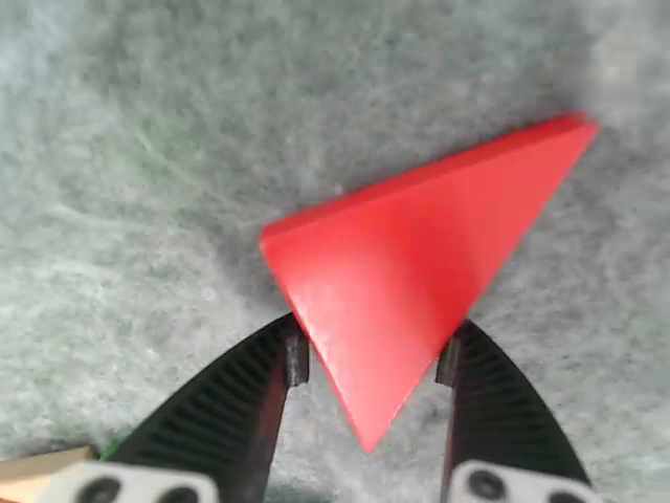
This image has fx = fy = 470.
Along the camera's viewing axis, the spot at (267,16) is 8.5 cm out.
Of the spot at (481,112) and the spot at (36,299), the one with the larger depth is the spot at (36,299).
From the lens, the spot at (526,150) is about 9.2 cm away.
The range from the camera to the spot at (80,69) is 9.0 cm.
